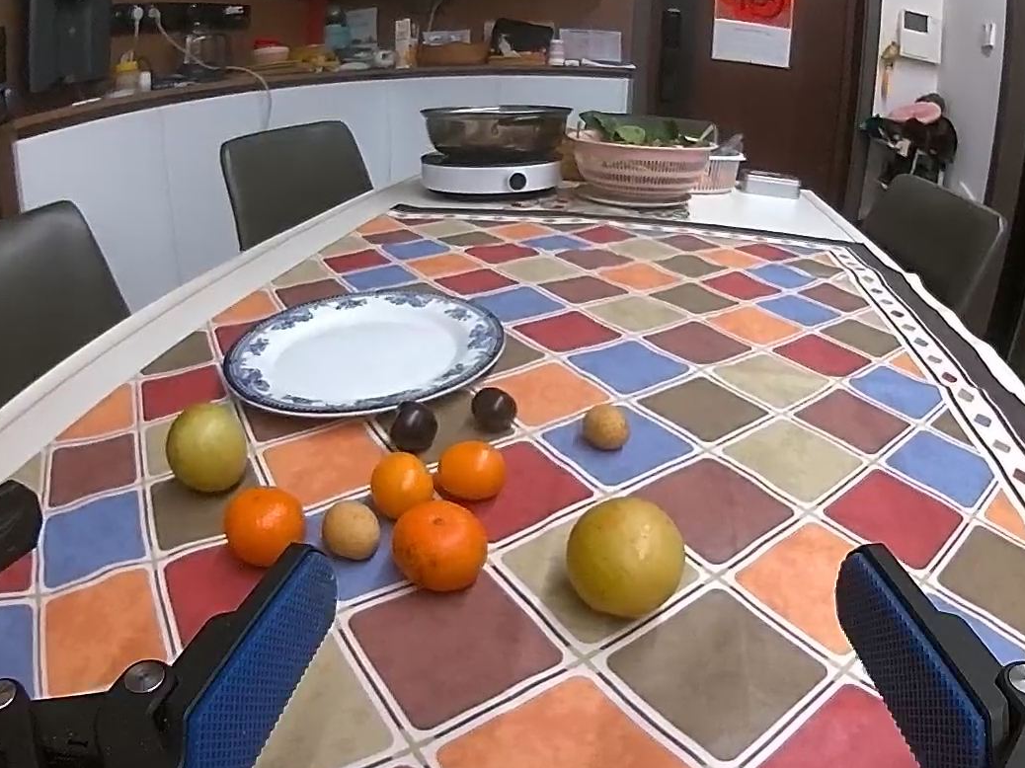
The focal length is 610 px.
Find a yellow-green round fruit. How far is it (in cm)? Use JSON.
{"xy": [624, 544], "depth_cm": 23.0}
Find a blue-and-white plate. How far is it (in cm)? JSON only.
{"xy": [355, 352], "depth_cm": 44.9}
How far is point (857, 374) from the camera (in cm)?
46.3
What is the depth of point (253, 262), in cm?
67.1
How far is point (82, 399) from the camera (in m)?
0.362
